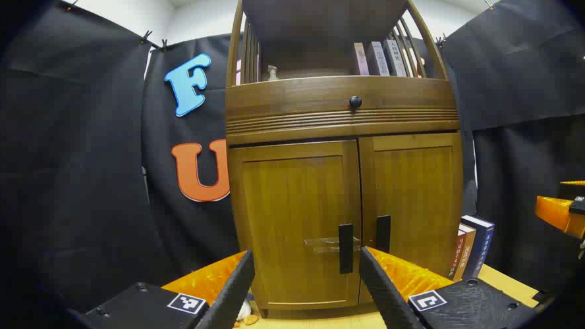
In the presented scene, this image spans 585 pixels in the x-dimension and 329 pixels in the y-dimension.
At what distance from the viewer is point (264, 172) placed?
0.421m

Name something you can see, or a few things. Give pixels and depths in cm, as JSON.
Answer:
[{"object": "brown wooden double-door shoe cabinet", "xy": [344, 210], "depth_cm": 41.5}]

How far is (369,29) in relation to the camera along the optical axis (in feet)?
2.024

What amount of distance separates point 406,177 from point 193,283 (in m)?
0.437

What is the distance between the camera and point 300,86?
1.363 feet

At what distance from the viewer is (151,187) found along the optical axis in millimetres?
828

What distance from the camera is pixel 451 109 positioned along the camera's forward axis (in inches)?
15.09

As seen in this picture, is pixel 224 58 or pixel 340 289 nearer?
pixel 340 289

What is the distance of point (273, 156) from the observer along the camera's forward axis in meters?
0.418

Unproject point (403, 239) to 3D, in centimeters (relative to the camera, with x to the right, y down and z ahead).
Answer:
(25.3, 20.2, 41.1)

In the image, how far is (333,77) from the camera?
411 mm

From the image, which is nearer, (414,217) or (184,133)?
(414,217)

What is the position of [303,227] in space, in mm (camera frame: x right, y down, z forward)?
(21, 151, 423)

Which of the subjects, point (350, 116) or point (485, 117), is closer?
point (350, 116)

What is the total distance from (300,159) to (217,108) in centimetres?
63.0

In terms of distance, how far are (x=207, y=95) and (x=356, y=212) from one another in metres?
0.837

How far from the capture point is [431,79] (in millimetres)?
391

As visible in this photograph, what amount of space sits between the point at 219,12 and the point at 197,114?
79.6cm
